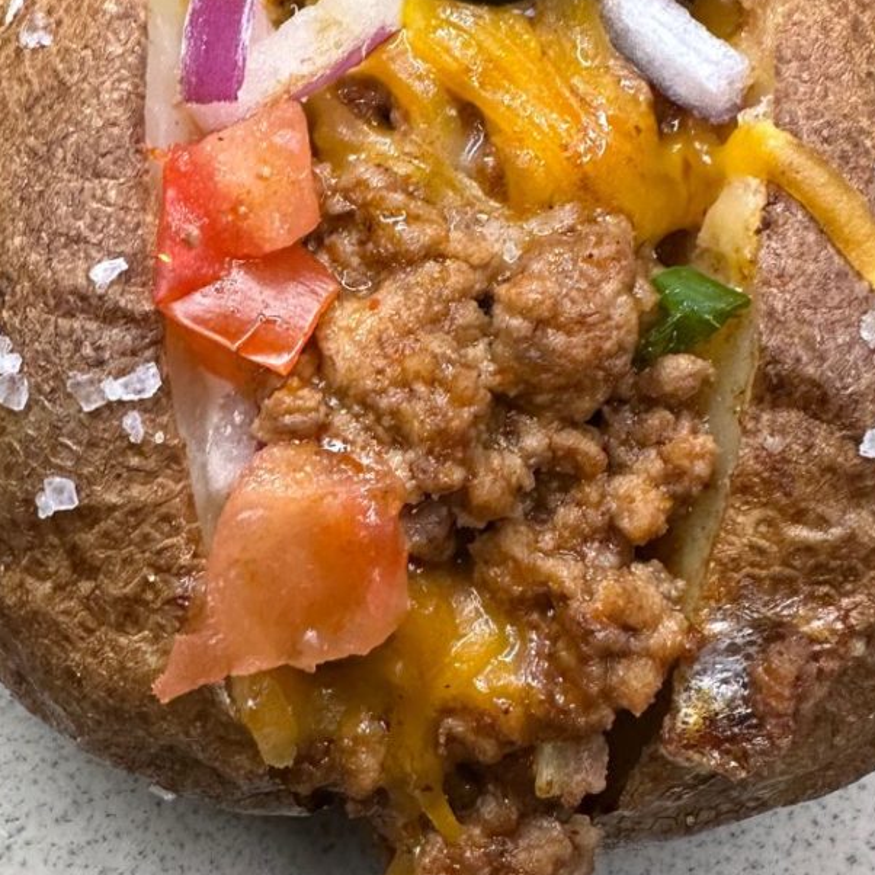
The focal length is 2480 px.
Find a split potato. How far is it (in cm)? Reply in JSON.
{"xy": [803, 387], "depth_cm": 18.7}
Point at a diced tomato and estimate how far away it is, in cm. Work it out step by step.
Position in the image: (295, 571)
Endpoints: (170, 699), (378, 473)
Size in pixels = √((378 - 170)² + (699 - 473)²) = 307 px
Actual size ≈ 2.3 cm
Distance from the camera = focal length × actual size / size in pixels = 2480 × 2.3 / 307 = 18.6 cm
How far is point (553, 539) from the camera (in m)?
0.187
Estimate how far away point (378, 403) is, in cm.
18.2
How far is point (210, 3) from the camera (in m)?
0.189
